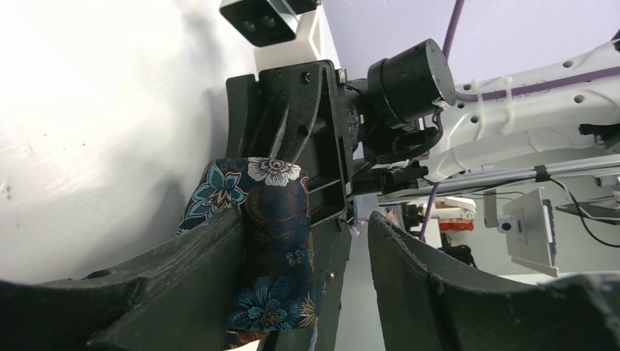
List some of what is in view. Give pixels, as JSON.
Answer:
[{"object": "tie", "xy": [271, 220]}]

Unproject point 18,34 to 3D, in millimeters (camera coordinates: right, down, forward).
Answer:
(-123, -60, 131)

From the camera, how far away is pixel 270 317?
132 millimetres

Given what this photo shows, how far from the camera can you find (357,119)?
255 mm

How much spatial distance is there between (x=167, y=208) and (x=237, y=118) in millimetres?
77

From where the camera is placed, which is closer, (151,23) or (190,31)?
(151,23)

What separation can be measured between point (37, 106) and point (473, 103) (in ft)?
1.080

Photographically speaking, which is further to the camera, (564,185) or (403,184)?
(564,185)

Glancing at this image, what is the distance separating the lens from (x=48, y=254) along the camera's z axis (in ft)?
0.420

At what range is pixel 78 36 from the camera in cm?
15.4

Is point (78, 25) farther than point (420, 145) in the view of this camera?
No

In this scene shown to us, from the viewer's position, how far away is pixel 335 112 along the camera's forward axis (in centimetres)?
20.1

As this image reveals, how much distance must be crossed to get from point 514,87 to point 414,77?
131 millimetres

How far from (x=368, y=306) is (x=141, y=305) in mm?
570

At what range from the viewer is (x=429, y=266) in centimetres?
8.0

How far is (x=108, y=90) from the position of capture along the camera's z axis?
16.5 centimetres

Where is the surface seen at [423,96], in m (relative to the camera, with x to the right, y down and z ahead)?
(0.084, -0.064, 0.243)

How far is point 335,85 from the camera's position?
203 mm
